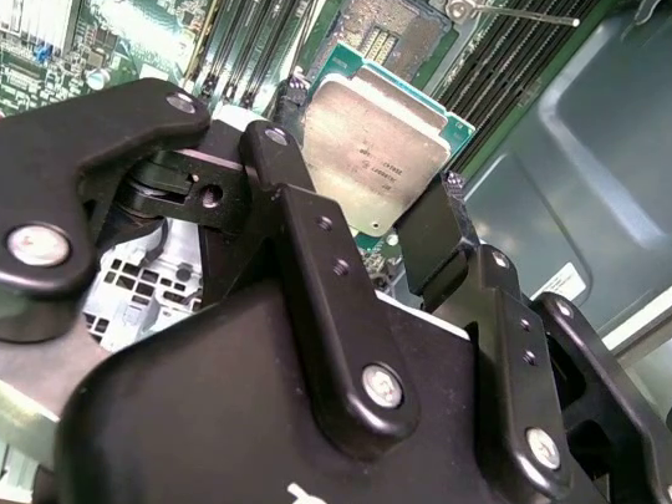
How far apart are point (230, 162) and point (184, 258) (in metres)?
0.257

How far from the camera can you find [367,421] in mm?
62

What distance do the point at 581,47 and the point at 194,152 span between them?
0.752 ft

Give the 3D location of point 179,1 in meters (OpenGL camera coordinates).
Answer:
(-0.074, 0.119, -0.232)

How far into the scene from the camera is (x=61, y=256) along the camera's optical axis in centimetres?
6.1

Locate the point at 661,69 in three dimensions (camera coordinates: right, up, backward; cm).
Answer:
(13.6, 7.7, -20.6)

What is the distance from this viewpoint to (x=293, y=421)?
0.065 metres

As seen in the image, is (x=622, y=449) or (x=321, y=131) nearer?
(x=622, y=449)

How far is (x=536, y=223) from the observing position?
0.774 feet

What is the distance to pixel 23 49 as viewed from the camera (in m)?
0.243

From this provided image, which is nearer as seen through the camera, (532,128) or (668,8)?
(668,8)

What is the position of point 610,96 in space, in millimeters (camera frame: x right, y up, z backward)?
(127, 72, -227)

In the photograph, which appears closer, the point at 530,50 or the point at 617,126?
the point at 617,126

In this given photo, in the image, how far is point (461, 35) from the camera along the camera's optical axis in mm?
244

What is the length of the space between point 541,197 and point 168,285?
24.6 cm

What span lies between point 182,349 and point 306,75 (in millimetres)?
216

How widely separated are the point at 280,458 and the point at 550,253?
0.627 feet

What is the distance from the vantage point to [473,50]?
250 millimetres

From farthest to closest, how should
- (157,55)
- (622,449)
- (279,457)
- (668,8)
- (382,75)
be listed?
(157,55) → (668,8) → (382,75) → (622,449) → (279,457)

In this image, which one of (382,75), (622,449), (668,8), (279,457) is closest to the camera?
(279,457)

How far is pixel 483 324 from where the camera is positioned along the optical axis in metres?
0.103

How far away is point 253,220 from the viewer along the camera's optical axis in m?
0.101

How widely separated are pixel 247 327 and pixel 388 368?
0.022m
